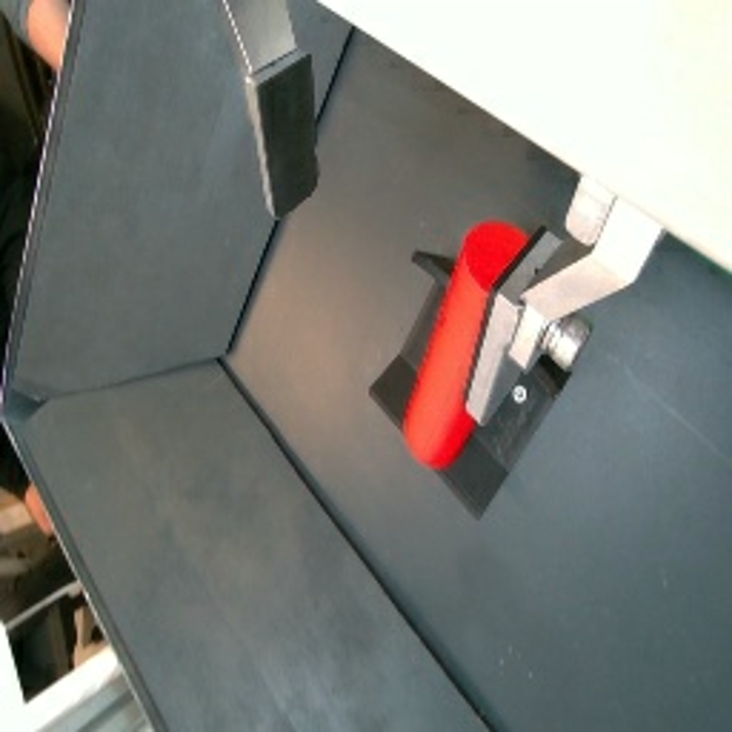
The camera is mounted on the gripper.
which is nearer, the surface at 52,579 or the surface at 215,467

The surface at 215,467

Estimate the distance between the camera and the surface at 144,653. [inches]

16.1 in

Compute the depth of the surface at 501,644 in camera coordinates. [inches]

15.0 in

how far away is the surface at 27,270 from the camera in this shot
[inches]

17.6 in

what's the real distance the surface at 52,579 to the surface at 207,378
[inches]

61.8 in

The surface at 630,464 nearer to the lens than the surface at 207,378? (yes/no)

Yes

